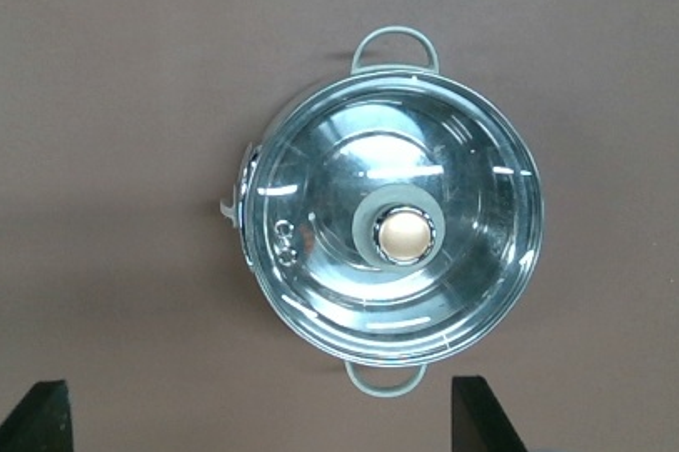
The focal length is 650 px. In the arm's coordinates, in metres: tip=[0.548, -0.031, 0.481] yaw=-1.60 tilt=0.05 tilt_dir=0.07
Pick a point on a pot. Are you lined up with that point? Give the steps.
Pot: pixel (384, 209)
Spot straight below the gripper: (290, 191)
Error right in the image ≈ 0.071 m
Error up in the image ≈ -0.002 m
Image right, in the arm's axes = (cos(yaw), sin(yaw)) = (cos(-1.60), sin(-1.60)) = (-0.029, -1.000)
Image up, in the arm's axes = (-sin(yaw), cos(yaw)) = (1.000, -0.029)
Move = error right × image right + error up × image up = 0.071 × (-0.029, -1.000) + (-0.002) × (1.000, -0.029) = (-0.004, -0.071) m
Goal = tip + move = (0.548, -0.031) + (-0.004, -0.071) = (0.544, -0.102) m
Distance to move = √((-0.004)² + (-0.071)²) = 0.071 m
Lined up (within 0.02 m)? 0.071 ≥ 0.02, so no
